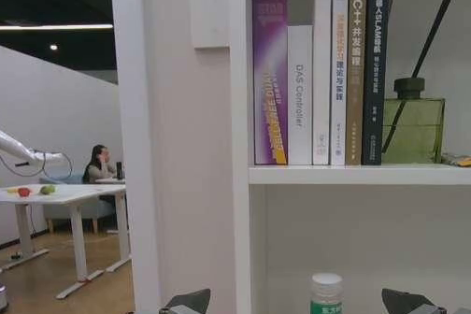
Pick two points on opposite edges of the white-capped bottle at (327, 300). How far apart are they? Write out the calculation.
True size ≈ 3.9 cm
Edge pixels: (310, 300), (341, 300)
Apparent size = 341 - 310 = 31 px
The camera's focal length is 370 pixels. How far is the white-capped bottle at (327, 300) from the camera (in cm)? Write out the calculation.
Distance from the camera = focal length * true size / apparent size = 370 * 3.9 / 31 = 46.5 cm
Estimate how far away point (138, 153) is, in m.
0.665
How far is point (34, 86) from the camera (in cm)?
410.5
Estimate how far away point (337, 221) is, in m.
0.668
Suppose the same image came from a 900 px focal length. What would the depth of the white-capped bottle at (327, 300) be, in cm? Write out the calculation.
Distance from the camera = focal length * true size / apparent size = 900 * 3.9 / 31 = 113.2 cm
